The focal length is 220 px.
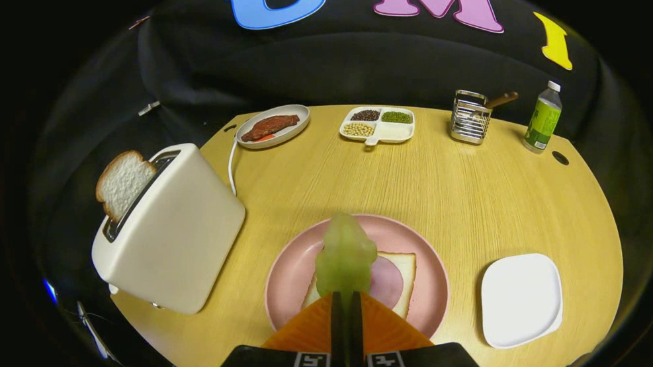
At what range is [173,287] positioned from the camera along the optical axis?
0.599ft

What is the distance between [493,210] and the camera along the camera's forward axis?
25.0 centimetres

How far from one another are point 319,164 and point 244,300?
0.288 m

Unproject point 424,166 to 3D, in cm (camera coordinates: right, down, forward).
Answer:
(16.7, -3.8, 34.8)

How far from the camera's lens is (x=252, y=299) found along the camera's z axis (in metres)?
0.224

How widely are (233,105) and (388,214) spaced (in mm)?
757

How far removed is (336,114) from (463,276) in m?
0.512

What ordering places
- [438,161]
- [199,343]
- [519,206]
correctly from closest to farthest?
[199,343] → [519,206] → [438,161]

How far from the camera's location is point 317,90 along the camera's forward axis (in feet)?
2.044

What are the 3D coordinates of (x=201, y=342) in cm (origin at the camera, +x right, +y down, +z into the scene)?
(-18.2, 23.2, 17.4)

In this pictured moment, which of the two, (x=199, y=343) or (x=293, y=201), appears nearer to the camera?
(x=199, y=343)

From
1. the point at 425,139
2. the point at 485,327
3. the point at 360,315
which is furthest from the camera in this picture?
the point at 425,139

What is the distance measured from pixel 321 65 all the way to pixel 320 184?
0.446 metres

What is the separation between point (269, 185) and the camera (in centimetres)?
38.6

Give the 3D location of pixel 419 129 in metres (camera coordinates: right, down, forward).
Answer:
(0.203, -0.145, 0.442)

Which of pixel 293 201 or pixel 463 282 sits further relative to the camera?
pixel 293 201

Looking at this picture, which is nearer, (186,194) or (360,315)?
(360,315)

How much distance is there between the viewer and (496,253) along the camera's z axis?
200mm

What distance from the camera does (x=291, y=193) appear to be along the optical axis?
35.8 centimetres

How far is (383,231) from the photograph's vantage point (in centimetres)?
24.7

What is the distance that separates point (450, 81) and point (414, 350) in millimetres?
660

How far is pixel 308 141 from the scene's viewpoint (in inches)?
18.78

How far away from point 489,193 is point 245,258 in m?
0.390
